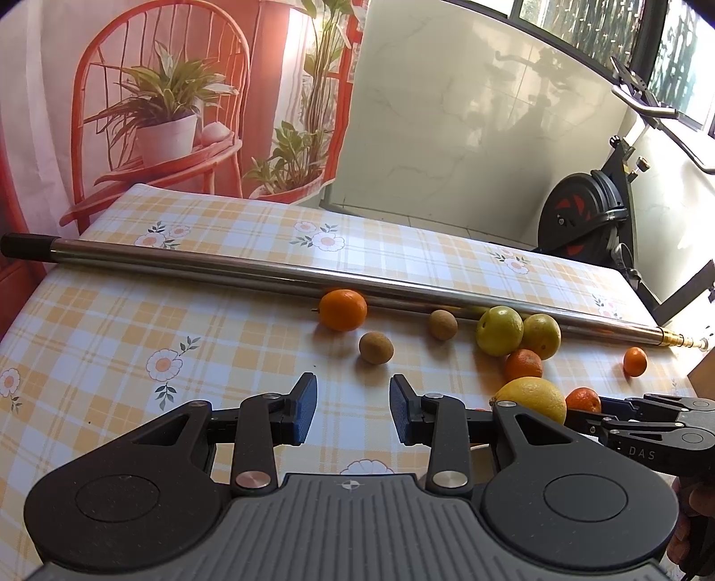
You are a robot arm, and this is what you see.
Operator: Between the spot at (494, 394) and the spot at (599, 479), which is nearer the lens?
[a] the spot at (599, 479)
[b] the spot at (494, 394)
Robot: a
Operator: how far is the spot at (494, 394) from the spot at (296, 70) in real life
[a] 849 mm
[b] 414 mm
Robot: a
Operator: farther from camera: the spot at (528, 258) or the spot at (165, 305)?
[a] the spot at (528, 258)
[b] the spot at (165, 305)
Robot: a
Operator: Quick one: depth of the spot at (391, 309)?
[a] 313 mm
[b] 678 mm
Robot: a
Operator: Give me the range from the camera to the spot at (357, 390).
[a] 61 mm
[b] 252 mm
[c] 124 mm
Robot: b
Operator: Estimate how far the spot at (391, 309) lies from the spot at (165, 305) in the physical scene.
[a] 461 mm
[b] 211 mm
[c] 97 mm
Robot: b
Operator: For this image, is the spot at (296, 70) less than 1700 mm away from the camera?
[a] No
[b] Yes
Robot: b
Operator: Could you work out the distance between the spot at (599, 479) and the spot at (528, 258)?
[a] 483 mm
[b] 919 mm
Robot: a
